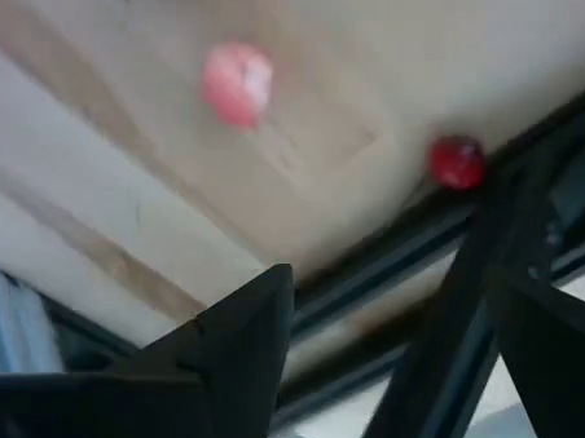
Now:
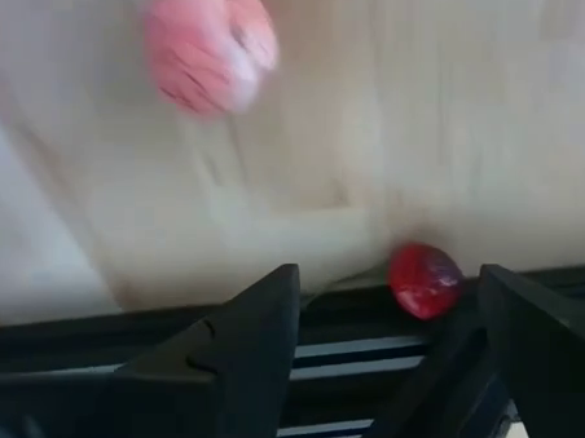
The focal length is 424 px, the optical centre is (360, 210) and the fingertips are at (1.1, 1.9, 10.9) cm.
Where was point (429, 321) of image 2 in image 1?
[472, 187]
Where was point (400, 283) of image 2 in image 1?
[440, 171]
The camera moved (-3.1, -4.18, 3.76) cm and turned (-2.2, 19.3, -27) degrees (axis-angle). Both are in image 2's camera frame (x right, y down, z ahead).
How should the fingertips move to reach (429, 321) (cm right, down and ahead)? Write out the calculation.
Same point in image 1: (472, 187)
Lens distortion: small
Corrected for the turn = (472, 187) rotated by (2.2, -19.3, 27) degrees = (334, 191)
Parallax in y = 191 - 321 = -130 px
Pixels from centre = 191 - 210 = -19 px
Depth = (focal length * move down - pixels from centre * move ahead) / parallax = (424 * (-4.18) - (-19) * 3.76) / (-130) = (-1772.32 - (-71.44)) / (-130) = -1700.88 / (-130) = 13.1 cm
Right of the camera = (x - centre x) * depth / focal length = (429 - 360) * 13.1 / 424 = 2.1 cm
Down from the camera = (y - centre y) * depth / focal length = (321 - 210) * 13.1 / 424 = 3.4 cm
Offset = (right, down, depth) - fingertips = (2.1, 3.4, 13.1) - (1.1, 1.9, 10.9) = (1.0, 1.5, 2.2) cm
Between the fingers? no
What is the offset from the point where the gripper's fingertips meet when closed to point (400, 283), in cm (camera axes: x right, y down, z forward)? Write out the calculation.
Same point in image 1: (440, 171)
Lens distortion: small
Corrected for the turn = (440, 171) rotated by (2.2, -19.3, 27) degrees = (314, 163)
Parallax in y = 163 - 283 = -120 px
Pixels from centre = 163 - 210 = -47 px
Depth = (focal length * move down - pixels from centre * move ahead) / parallax = (424 * (-4.18) - (-47) * 3.76) / (-120) = (-1772.32 - (-176.72)) / (-120) = -1595.6 / (-120) = 13.3 cm
Right of the camera = (x - centre x) * depth / focal length = (400 - 360) * 13.3 / 424 = 1.3 cm
Down from the camera = (y - centre y) * depth / focal length = (283 - 210) * 13.3 / 424 = 2.3 cm
Offset = (right, down, depth) - fingertips = (1.3, 2.3, 13.3) - (1.1, 1.9, 10.9) = (0.2, 0.4, 2.4) cm
Between the fingers? no
